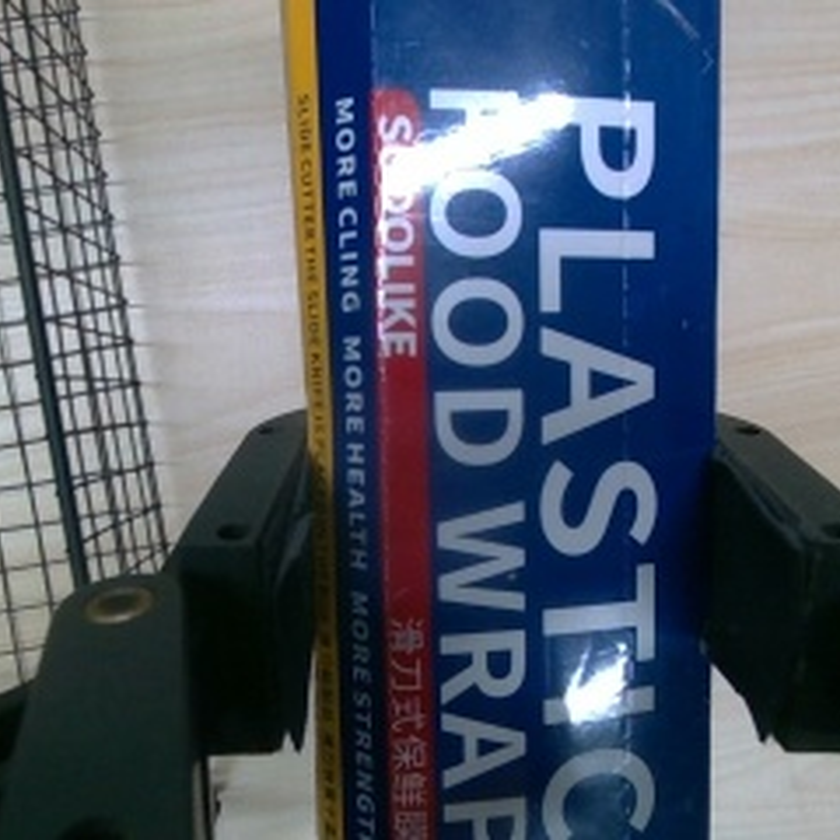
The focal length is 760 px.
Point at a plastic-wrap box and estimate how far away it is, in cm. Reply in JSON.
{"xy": [505, 124], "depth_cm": 8.1}
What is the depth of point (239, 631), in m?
0.072
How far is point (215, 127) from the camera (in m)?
0.241
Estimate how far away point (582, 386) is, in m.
0.084
